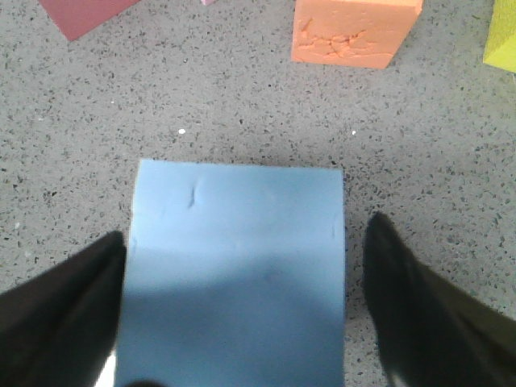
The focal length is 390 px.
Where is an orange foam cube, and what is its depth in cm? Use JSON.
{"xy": [347, 32], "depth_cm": 21.5}
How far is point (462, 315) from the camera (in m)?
0.074
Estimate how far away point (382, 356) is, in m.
0.099
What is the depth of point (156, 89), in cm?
24.3
